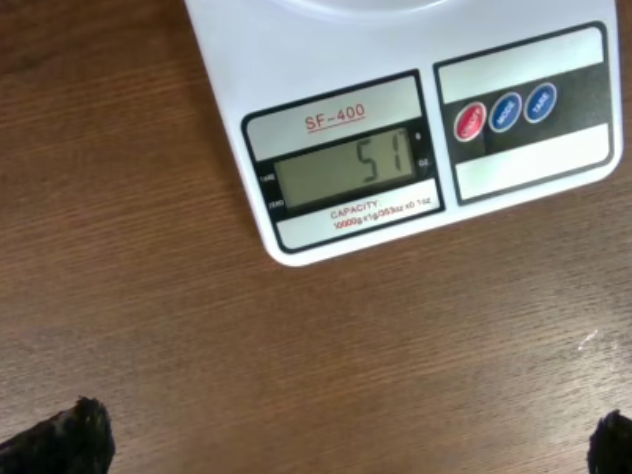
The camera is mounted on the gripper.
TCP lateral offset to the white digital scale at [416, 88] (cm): 2.1 to the right
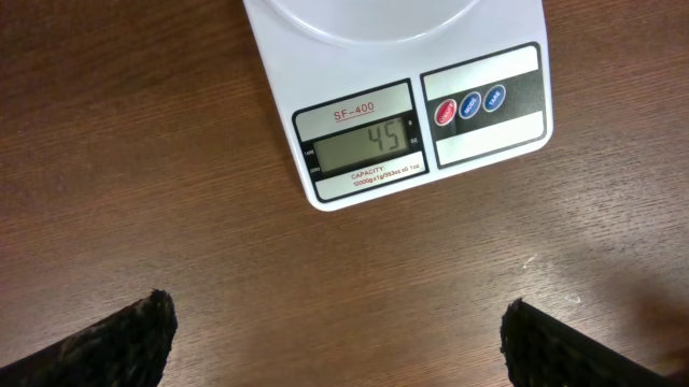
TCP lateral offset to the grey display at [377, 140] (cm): 1.9 to the right
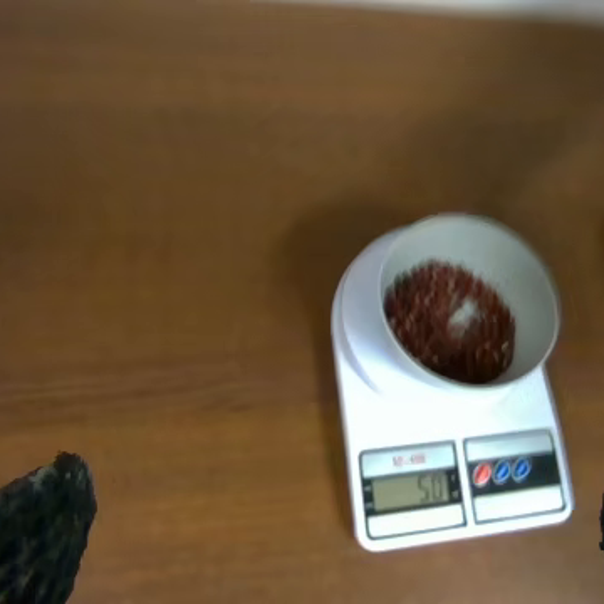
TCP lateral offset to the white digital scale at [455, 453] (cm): 6.6 to the right
